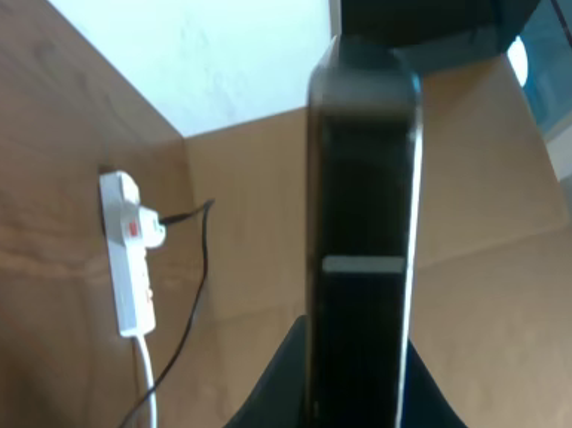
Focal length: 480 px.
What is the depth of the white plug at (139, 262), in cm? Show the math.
Physical size ≈ 20.2 cm
Edge pixels: (126, 174), (149, 330)
Size in the image = sqrt((149 - 126)^2 + (330 - 174)^2) = 158 px
Distance = focal length * physical size / size in the image = 480 * 20.2 / 158 = 61.4 cm
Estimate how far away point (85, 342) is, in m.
0.495
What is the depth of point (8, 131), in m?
0.451
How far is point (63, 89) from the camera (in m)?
0.579
